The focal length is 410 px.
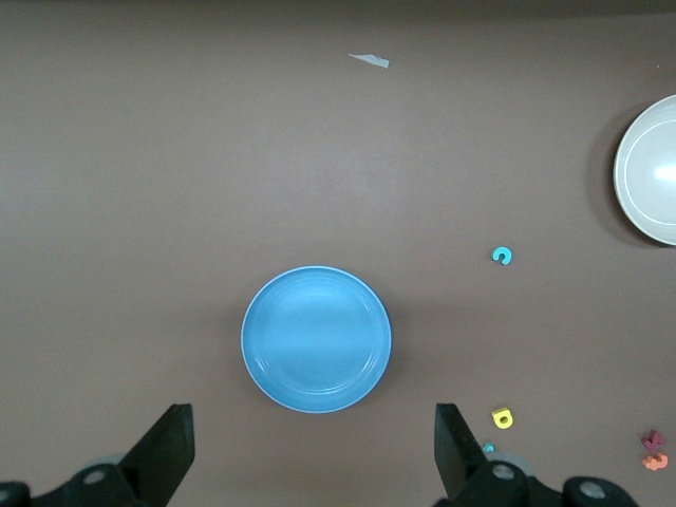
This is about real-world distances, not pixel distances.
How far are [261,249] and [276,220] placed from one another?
0.045 m

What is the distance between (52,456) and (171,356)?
0.227 metres

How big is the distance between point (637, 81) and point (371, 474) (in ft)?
2.119

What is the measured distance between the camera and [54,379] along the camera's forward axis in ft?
1.863

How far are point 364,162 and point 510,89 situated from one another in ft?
0.709

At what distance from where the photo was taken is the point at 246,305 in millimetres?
560

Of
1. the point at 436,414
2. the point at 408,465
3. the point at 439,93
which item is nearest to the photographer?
the point at 436,414

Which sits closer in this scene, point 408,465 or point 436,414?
point 436,414

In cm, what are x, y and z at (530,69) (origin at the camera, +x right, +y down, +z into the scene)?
(25.1, -25.0, 53.8)

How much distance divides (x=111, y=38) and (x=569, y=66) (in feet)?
1.993

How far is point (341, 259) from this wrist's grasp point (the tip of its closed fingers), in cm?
39.6

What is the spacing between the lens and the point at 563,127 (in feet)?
1.782

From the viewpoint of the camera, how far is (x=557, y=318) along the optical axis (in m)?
0.561

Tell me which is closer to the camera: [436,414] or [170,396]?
[436,414]

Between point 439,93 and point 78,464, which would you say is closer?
point 439,93

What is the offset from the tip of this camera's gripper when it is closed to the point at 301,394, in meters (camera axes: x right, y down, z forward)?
(-0.044, 0.123, 0.392)

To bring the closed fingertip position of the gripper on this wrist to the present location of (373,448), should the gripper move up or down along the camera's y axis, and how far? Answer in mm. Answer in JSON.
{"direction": "down", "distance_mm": 206}

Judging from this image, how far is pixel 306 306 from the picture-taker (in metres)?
0.554

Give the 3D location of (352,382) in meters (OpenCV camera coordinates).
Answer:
(0.015, 0.169, 0.555)

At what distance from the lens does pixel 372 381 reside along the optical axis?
544mm

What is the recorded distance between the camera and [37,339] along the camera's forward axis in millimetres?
564

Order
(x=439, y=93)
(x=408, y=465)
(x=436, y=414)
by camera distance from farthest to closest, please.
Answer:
(x=408, y=465) > (x=439, y=93) > (x=436, y=414)

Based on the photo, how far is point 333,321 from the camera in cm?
55.6

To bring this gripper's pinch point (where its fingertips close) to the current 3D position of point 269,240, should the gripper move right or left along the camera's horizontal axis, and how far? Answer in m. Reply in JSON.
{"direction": "left", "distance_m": 0.086}

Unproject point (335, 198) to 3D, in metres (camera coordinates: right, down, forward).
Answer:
(-0.008, -0.081, 0.550)

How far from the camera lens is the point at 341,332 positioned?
0.556 m

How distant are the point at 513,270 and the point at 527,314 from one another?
0.063m
